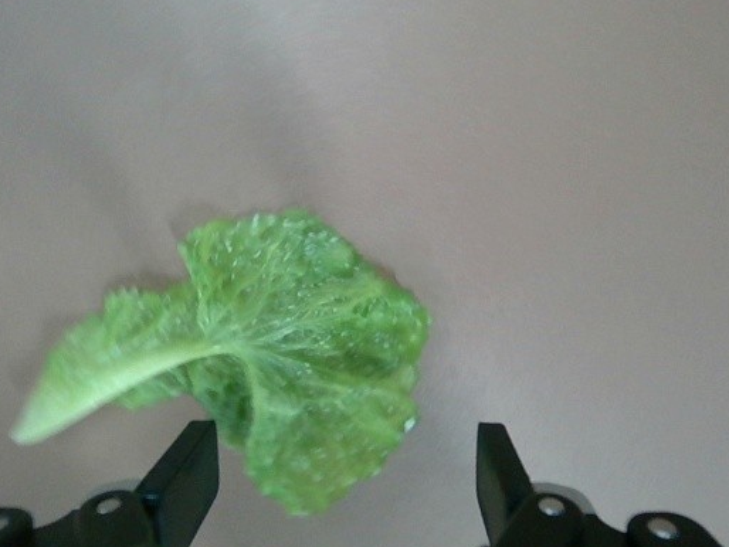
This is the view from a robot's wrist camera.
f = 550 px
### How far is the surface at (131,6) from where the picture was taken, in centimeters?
22.0 cm

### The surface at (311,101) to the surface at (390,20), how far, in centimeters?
4.9 cm

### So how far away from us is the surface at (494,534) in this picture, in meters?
0.131 m

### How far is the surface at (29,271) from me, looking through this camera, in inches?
9.3 in

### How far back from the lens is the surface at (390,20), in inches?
9.1 in

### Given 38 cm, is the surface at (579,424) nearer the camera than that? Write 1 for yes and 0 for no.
1

